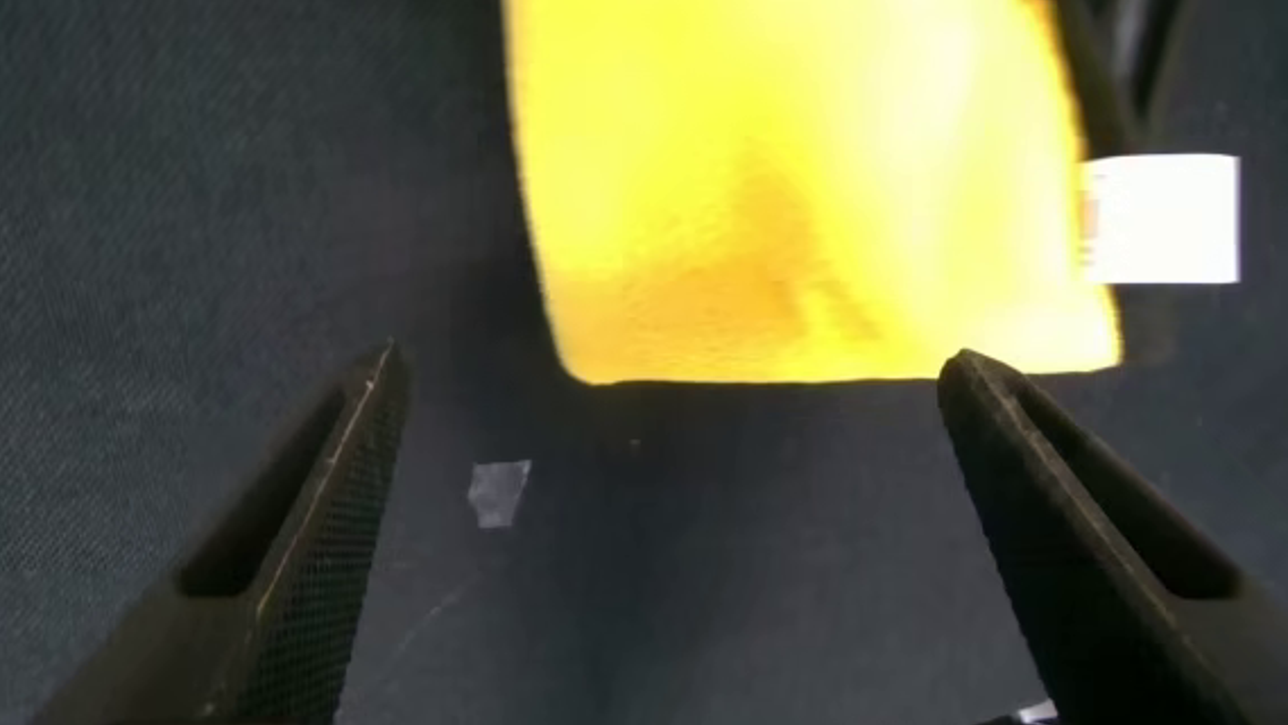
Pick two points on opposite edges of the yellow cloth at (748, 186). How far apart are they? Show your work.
Actual span ≈ 12.8 cm
Opposite edges: (524, 186), (1076, 186)
Span in pixels = 1076 - 524 = 552 px
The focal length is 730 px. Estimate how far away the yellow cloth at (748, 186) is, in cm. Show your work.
Depth = focal length * actual span / span in pixels = 730 * 12.8 / 552 = 16.9 cm
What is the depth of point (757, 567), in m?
0.294
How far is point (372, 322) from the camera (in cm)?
20.0
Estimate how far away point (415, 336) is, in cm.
20.6
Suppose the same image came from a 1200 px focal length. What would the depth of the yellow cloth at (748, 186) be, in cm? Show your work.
Depth = focal length * actual span / span in pixels = 1200 * 12.8 / 552 = 27.8 cm
